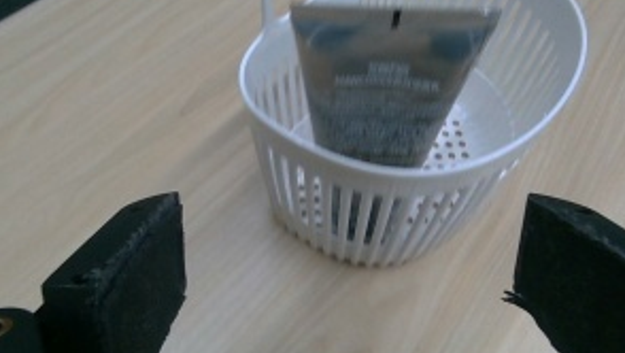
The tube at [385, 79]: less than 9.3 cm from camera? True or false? false
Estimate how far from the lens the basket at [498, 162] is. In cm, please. 17.0 cm
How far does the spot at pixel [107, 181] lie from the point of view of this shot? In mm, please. 277 mm
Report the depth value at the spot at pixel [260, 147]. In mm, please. 194 mm
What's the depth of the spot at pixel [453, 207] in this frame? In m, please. 0.194 m
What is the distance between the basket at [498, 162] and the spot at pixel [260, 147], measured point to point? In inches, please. 3.7 in
